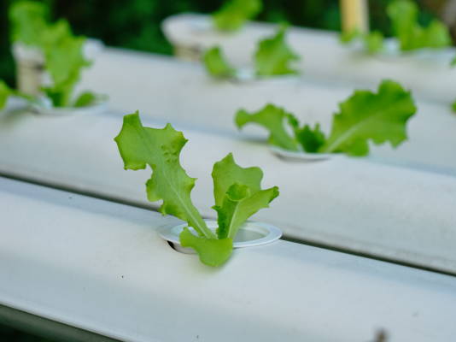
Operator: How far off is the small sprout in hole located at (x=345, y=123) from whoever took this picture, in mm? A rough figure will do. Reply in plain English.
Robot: 631 millimeters or so.
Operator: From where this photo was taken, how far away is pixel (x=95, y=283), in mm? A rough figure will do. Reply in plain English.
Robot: About 521 millimeters.
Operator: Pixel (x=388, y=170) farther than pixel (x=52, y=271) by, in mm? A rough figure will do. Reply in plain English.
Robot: Close to 107 millimeters.
